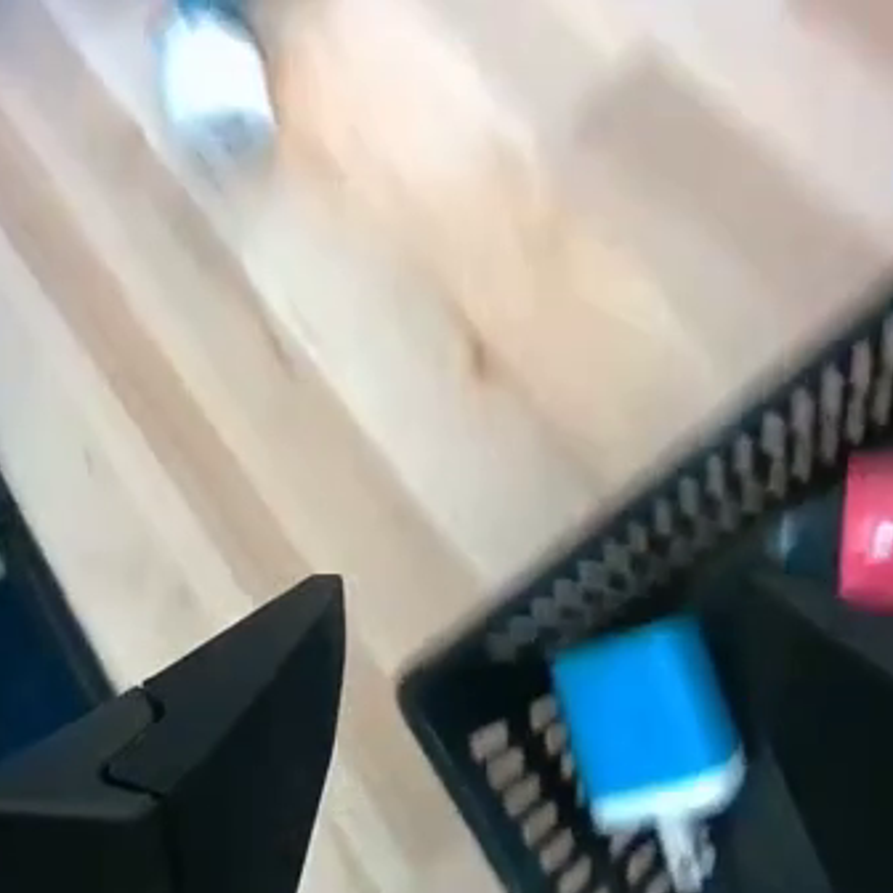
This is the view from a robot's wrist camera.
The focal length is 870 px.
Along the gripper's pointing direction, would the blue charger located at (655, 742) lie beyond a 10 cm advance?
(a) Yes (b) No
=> b
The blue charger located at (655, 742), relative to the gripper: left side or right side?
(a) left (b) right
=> b
